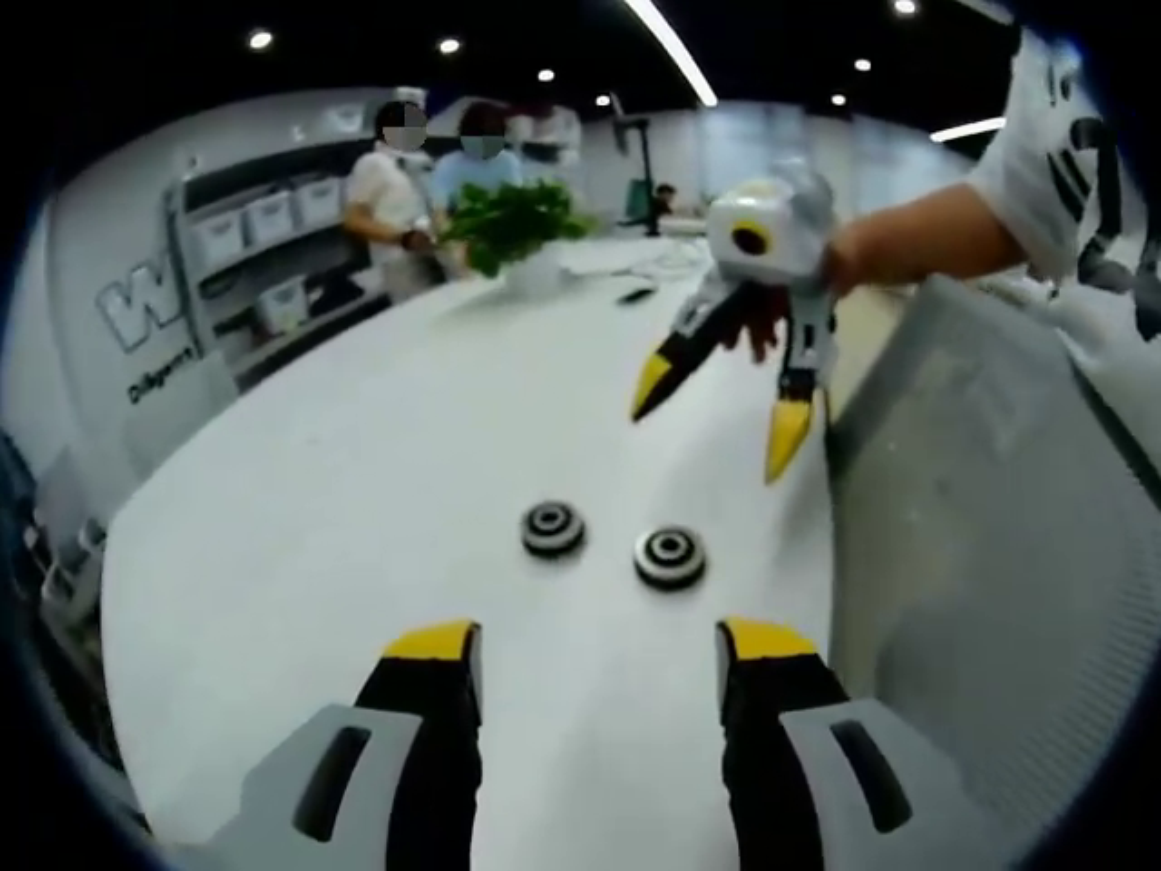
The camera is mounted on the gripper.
If the gripper fingers can only open to 10 centimeters, is the small metal wheel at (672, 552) too wide to fit between them? -> No.
Is the small metal wheel a place that the green plant reaches by moving closer to the camera or farther from the camera? -> Closer.
Down or up: in the picture, where is the small metal wheel compared with the green plant? -> Down.
